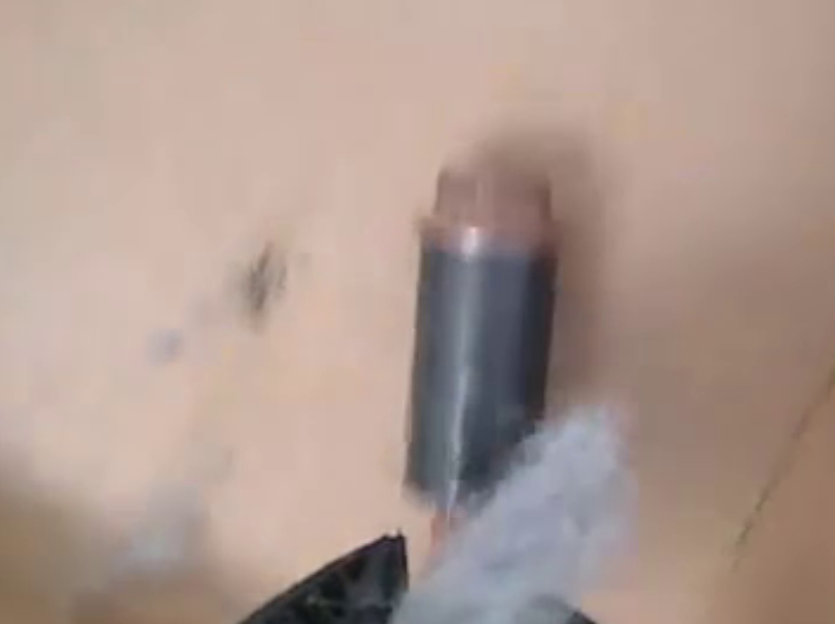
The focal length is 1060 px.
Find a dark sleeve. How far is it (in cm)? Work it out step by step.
Pixel: (481, 360)
Opposite edges: (413, 375), (545, 385)
Span in the image = sqrt((545 - 413)^2 + (385 - 375)^2) = 132 px
True span: about 1.9 cm
Distance from the camera = focal length * true span / span in the image = 1060 * 1.9 / 132 = 15.3 cm
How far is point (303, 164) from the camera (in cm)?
15.0
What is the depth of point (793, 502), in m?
0.15
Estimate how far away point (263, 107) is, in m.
0.15
